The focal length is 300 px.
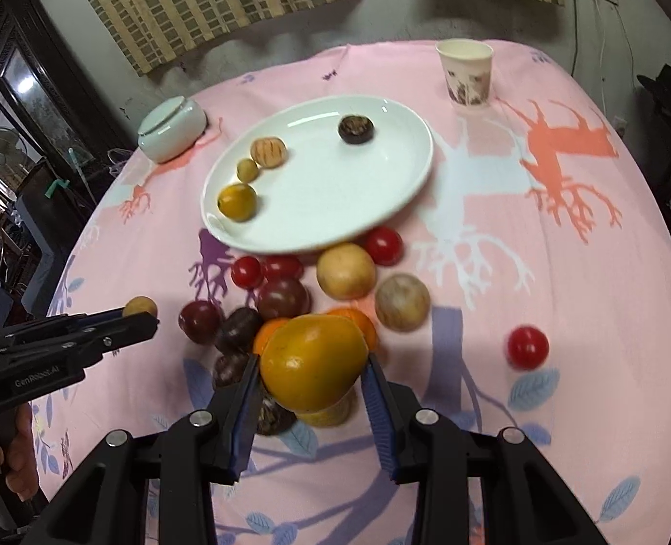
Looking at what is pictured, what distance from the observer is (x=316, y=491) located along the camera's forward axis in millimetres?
168

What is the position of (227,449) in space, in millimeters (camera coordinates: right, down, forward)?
(-28, 46, 64)

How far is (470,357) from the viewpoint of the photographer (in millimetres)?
190

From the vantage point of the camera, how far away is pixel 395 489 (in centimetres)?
15.7

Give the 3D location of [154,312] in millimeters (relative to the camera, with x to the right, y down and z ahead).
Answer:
(-123, 27, 175)

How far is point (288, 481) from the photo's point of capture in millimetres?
175

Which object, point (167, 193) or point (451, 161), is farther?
point (167, 193)

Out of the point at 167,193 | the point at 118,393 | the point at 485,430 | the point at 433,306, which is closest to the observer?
the point at 485,430

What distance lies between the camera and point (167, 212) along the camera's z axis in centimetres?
37.2

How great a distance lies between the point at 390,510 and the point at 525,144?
0.36 metres

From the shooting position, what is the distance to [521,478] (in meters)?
0.05

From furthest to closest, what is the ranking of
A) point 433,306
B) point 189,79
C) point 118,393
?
point 189,79 → point 118,393 → point 433,306

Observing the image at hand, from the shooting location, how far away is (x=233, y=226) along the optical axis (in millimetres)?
297

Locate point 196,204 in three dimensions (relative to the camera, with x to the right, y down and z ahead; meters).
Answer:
(-0.185, -0.094, 0.360)

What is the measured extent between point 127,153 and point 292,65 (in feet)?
3.31

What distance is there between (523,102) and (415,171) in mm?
234

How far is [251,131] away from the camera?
1.182ft

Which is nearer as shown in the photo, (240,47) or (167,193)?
(167,193)

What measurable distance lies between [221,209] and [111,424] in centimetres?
27.2

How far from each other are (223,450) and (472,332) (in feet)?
0.61

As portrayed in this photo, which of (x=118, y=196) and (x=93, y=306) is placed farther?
(x=118, y=196)

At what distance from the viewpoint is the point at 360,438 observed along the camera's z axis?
182 mm

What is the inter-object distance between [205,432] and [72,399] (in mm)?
398
